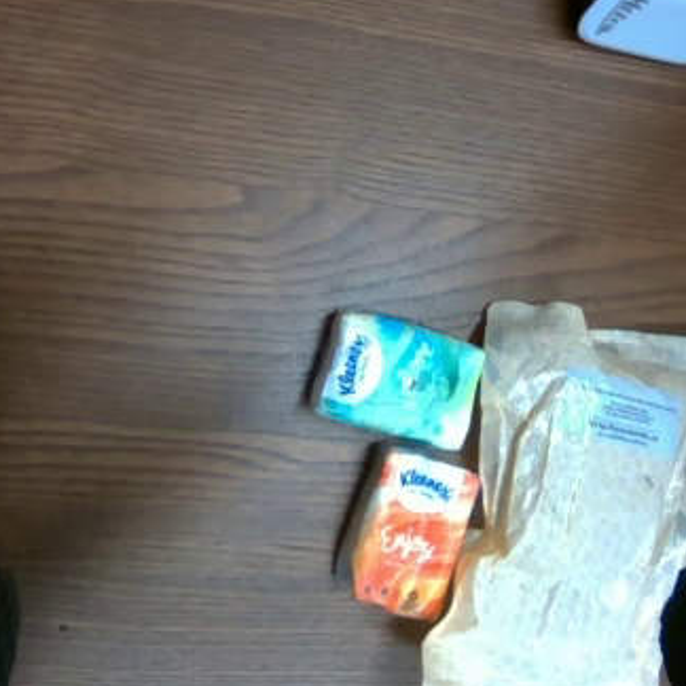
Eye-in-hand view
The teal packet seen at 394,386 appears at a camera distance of 33 centimeters.
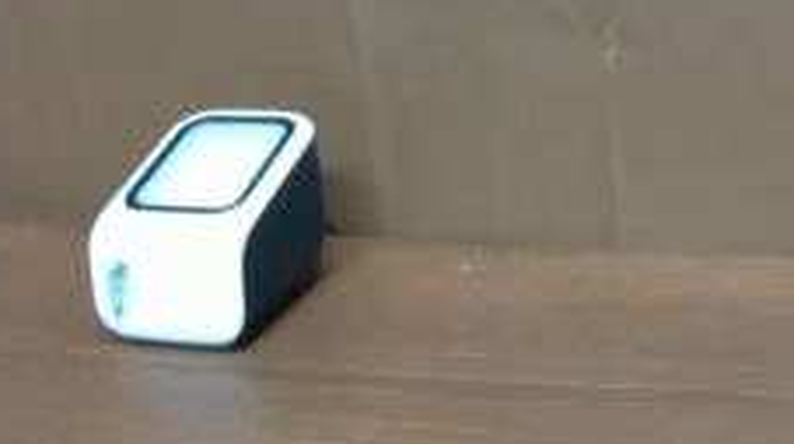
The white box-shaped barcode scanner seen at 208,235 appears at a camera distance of 55 centimeters.
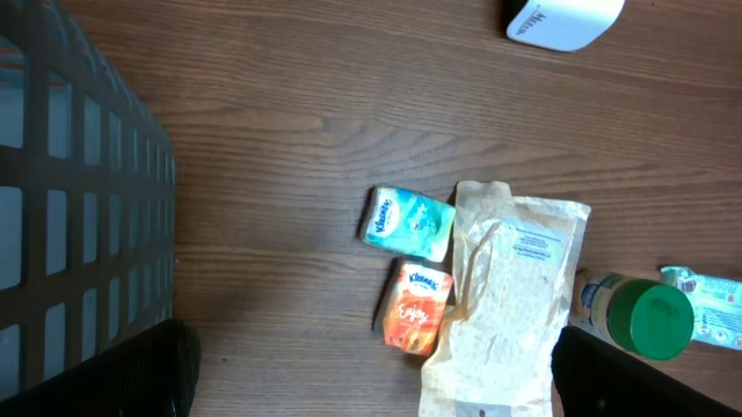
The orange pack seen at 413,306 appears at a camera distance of 33 centimeters.
